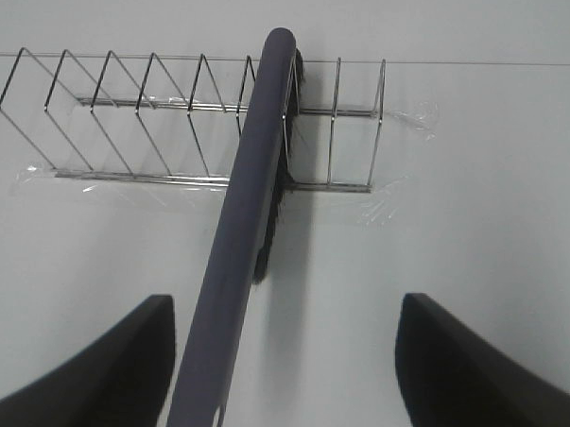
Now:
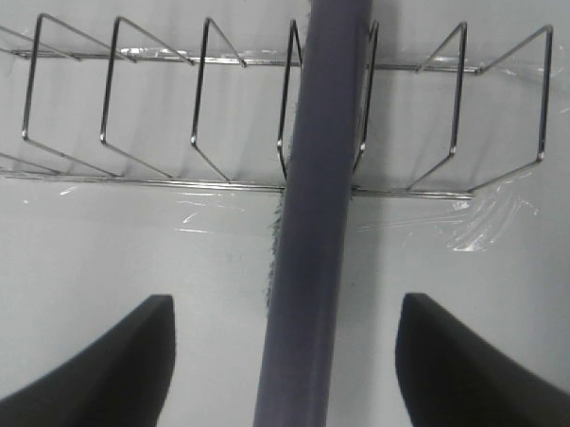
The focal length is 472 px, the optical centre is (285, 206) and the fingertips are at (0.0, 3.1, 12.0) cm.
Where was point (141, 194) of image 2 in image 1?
[151, 188]
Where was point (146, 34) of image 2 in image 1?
[168, 74]
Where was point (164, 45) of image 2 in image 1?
[176, 88]
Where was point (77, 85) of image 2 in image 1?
[114, 121]
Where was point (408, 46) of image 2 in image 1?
[328, 101]
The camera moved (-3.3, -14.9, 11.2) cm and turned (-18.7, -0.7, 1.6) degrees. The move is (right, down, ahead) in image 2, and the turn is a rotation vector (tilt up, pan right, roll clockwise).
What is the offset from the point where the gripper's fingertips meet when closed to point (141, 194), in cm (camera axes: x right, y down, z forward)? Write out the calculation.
Same point in image 1: (151, 188)
Lens distortion: small
Corrected for the turn = (151, 188) rotated by (18.7, 0.7, -1.6) degrees = (146, 30)
Parallax in y = 30 - 194 = -164 px
Pixels from centre = 30 - 206 = -176 px
Depth = (focal length * move down - pixels from centre * move ahead) / parallax = (472 * (-14.9) - (-176) * 11.2) / (-164) = (-7032.8 - (-1971.2)) / (-164) = -5061.6 / (-164) = 30.9 cm
Right of the camera = (x - centre x) * depth / focal length = (141 - 285) * 30.9 / 472 = -9.4 cm
Down from the camera = (y - centre y) * depth / focal length = (194 - 206) * 30.9 / 472 = -0.8 cm
Offset = (right, down, depth) - fingertips = (-9.4, -0.8, 30.9) - (0.0, 3.1, 12.0) = (-9.4, -3.9, 18.9) cm
Between the fingers? no
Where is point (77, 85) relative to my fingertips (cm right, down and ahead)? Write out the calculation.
Same point in image 1: (114, 121)
Lens distortion: small
Corrected for the turn = (114, 121) rotated by (18.7, 0.7, -1.6) degrees = (95, -48)
Parallax in y = -48 - 85 = -133 px
Pixels from centre = -48 - 206 = -254 px
Depth = (focal length * move down - pixels from centre * move ahead) / parallax = (472 * (-14.9) - (-254) * 11.2) / (-133) = (-7032.8 - (-2844.8)) / (-133) = -4188 / (-133) = 31.5 cm
Right of the camera ~ -13.7 cm
Down from the camera ~ -8.0 cm
Offset = (right, down, depth) - fingertips = (-13.7, -8.0, 31.5) - (0.0, 3.1, 12.0) = (-13.7, -11.1, 19.5) cm
Between the fingers? no
